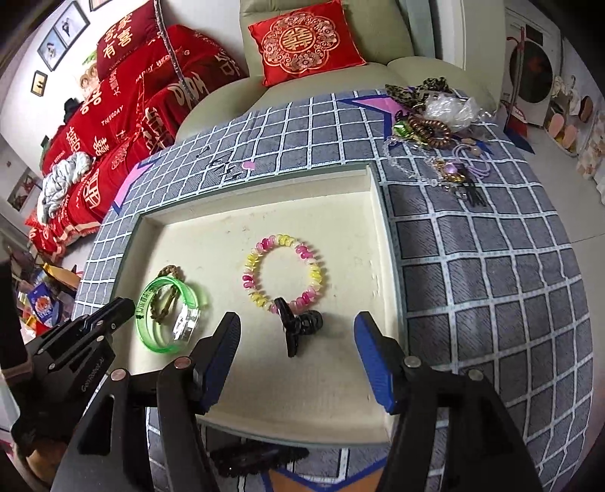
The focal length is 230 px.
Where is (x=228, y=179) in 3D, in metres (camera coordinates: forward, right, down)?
(0.285, -0.089, -0.104)

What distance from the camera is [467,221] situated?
169 mm

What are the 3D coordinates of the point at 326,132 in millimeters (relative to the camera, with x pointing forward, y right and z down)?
(277, 40, -168)

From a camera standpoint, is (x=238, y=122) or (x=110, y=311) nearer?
(x=110, y=311)

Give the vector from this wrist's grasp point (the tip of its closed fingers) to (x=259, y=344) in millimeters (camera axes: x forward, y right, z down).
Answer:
(43, -30, 31)

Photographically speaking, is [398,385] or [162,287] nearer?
[398,385]

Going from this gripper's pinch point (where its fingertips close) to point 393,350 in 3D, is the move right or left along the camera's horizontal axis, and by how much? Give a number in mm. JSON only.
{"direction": "right", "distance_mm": 38}

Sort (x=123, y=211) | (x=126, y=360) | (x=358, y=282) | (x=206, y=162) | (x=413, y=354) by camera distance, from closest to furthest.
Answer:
(x=413, y=354) → (x=358, y=282) → (x=126, y=360) → (x=206, y=162) → (x=123, y=211)

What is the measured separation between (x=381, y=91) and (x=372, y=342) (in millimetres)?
399

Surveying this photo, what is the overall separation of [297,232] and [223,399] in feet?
0.523

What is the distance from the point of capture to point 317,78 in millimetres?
628

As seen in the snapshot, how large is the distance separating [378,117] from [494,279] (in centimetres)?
25.6

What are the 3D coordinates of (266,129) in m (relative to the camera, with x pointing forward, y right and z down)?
(0.324, -0.048, -0.204)

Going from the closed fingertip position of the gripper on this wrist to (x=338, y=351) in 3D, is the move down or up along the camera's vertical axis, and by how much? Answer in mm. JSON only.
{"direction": "down", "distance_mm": 30}

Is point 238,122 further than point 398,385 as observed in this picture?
Yes

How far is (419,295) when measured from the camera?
158 mm

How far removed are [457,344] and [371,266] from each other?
0.306ft

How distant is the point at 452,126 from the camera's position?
0.660ft

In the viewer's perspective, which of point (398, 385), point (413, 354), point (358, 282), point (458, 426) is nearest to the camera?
point (458, 426)

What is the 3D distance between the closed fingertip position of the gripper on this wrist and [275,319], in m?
0.053

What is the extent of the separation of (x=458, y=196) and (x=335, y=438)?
0.229m

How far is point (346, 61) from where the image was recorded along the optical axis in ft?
1.986

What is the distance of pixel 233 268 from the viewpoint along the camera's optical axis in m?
0.212

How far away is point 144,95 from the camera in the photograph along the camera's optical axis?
2.130 ft

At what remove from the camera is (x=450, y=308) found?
0.145 meters

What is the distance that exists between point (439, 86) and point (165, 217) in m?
0.420

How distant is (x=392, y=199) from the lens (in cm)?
20.2
